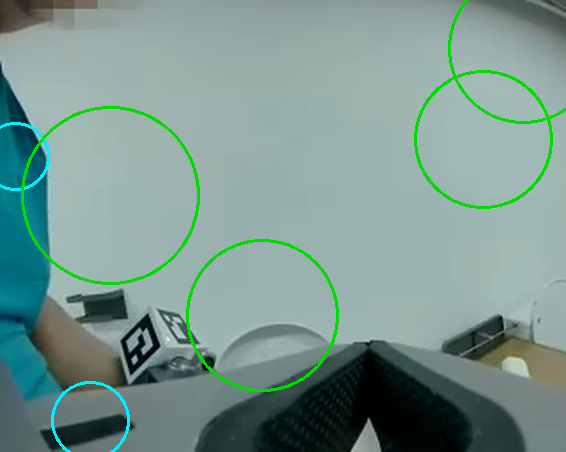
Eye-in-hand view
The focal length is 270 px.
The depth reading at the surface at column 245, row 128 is 92.7 cm.
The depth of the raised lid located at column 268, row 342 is 65.7 cm.
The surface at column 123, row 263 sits 88.0 cm from the camera.
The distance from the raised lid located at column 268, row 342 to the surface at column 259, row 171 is 54.0 cm.
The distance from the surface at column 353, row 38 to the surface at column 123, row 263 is 123.7 cm.
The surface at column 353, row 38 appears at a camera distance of 97.9 cm.
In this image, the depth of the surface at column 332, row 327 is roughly 87.0 cm.
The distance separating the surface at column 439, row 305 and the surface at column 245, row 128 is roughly 97.2 cm.
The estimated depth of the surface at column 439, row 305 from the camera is 87.7 cm.
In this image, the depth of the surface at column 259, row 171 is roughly 91.4 cm.
